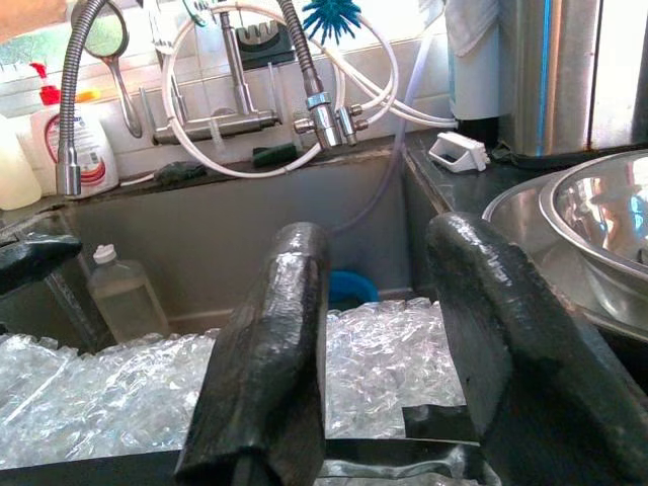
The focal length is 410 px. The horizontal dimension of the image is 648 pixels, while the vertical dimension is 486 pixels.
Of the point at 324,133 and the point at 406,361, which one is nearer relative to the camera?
the point at 406,361

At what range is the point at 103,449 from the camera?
134 millimetres

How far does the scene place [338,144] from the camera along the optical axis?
0.377m

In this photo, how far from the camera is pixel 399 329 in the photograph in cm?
14.9

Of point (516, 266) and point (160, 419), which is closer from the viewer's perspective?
point (516, 266)

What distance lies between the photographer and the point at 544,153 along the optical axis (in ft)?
1.100

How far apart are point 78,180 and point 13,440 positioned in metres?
0.348

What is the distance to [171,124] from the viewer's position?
53.2 cm

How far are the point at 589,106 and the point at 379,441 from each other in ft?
1.055

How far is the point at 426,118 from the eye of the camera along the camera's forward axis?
1.622ft

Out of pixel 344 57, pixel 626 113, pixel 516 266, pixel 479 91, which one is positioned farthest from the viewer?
pixel 344 57

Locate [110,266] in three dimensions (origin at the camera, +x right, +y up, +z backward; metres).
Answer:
(-0.294, -0.045, -0.554)

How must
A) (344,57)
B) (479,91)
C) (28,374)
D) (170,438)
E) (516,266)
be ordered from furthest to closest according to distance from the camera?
(344,57), (479,91), (28,374), (170,438), (516,266)

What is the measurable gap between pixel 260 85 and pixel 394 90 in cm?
23.7

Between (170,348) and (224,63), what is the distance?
48.8 centimetres

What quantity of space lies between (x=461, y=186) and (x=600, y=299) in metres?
0.199

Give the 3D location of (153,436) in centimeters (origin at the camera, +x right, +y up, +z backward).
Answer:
(-5.7, -6.9, -13.4)

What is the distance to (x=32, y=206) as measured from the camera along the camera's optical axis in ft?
1.994

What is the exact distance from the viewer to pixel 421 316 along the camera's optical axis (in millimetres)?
153

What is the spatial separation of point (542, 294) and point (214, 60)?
0.586 metres

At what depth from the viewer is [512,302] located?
0.061 m

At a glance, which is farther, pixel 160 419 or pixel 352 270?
pixel 352 270

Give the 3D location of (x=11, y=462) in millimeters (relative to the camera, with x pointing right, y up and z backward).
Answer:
(-106, -78, -135)
